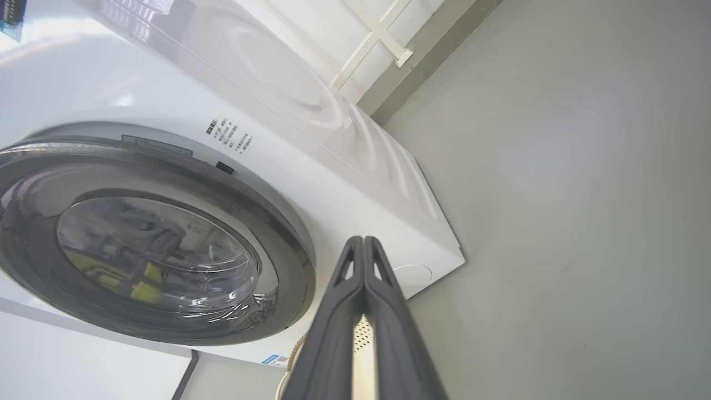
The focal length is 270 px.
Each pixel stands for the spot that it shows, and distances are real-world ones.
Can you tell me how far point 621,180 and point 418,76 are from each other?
30.26 inches

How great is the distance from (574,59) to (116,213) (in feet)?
2.870

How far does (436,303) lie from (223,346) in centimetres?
50.2

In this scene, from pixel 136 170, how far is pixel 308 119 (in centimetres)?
22.5

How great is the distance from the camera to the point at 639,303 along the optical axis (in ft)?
1.002

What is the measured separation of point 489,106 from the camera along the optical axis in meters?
0.693

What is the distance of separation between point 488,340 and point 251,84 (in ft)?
1.691

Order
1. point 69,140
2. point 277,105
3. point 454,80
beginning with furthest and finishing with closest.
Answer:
point 454,80, point 277,105, point 69,140

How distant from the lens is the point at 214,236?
1.359 ft

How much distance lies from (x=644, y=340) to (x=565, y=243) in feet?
0.494

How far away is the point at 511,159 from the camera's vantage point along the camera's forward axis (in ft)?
1.839

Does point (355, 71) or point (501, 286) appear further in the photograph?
point (355, 71)

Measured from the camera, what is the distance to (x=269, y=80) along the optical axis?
0.391 meters

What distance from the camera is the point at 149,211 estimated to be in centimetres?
36.3

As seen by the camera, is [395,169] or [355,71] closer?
[395,169]

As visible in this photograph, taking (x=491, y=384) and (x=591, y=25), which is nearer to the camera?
(x=491, y=384)

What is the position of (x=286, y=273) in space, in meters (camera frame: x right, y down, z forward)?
(-0.103, 0.108, 0.405)

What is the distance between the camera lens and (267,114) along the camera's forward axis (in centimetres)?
32.9

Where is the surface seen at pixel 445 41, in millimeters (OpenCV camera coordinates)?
(321, -567, 940)

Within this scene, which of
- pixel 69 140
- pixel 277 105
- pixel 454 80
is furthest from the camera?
pixel 454 80

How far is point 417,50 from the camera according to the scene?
102.0 centimetres

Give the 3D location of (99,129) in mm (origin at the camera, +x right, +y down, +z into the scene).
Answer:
(-287, -82, 289)

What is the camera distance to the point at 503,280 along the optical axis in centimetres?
45.2
